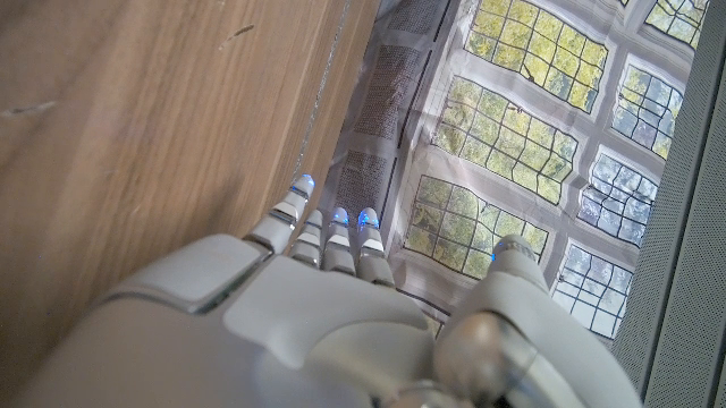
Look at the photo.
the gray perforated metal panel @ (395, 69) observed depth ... 58.9 cm
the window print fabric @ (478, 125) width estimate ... 15.4 cm
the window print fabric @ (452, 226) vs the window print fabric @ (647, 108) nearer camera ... the window print fabric @ (452, 226)
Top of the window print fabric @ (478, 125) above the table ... 53.3 cm
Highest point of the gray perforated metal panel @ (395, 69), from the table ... 11.2 cm
